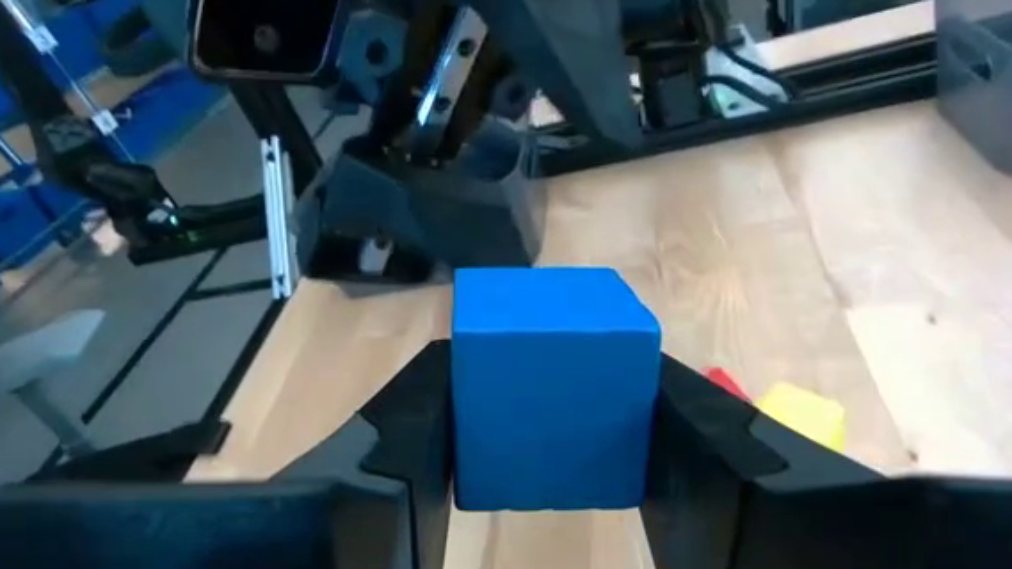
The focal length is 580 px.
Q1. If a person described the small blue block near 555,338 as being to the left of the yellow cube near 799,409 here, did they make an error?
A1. No

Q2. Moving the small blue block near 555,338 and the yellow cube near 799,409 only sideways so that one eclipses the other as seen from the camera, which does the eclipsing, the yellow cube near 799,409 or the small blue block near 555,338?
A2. The small blue block

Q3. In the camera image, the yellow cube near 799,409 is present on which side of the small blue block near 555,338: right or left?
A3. Right

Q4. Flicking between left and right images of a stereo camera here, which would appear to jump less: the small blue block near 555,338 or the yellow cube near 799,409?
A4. The yellow cube

